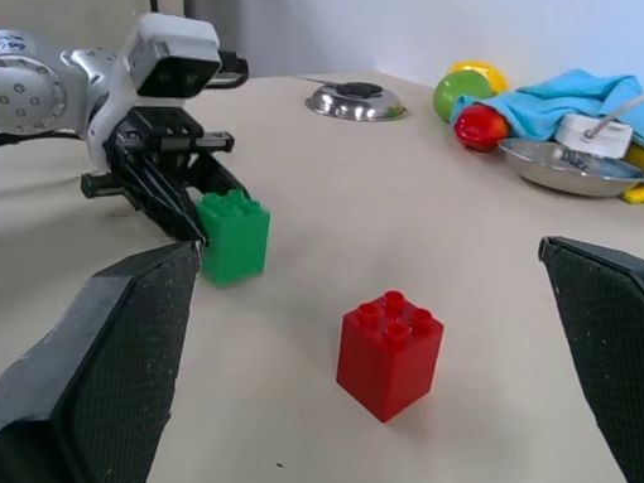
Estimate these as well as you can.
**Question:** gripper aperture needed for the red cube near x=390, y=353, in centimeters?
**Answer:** Something like 5.4 cm.

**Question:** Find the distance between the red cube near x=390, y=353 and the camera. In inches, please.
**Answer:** It's 8.1 in away.

